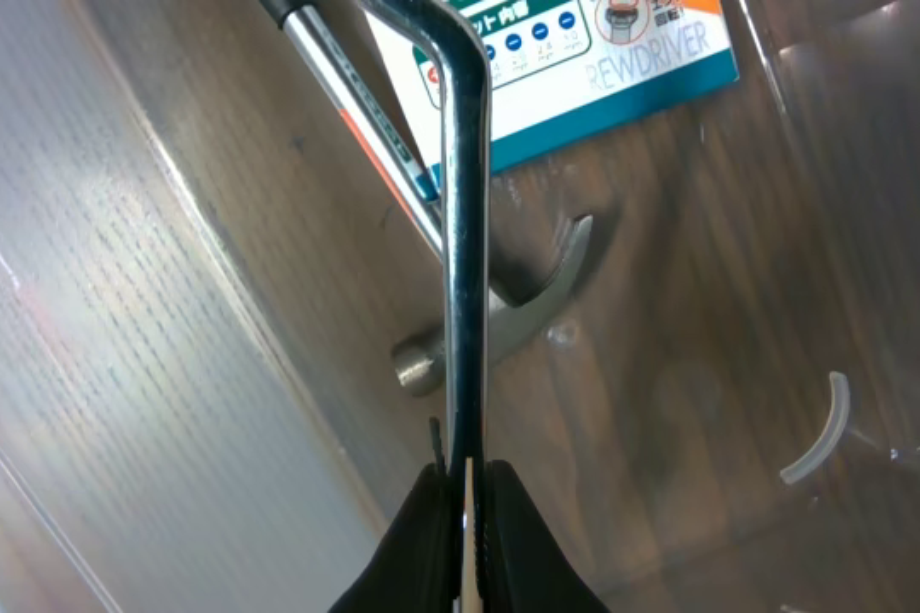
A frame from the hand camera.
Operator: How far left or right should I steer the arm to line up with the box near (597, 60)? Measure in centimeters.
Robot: Just about 3.4 cm right.
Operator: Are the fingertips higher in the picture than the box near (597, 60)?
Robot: No.
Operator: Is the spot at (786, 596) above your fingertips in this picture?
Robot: No.
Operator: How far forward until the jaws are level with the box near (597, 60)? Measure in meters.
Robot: Around 0.082 m forward.
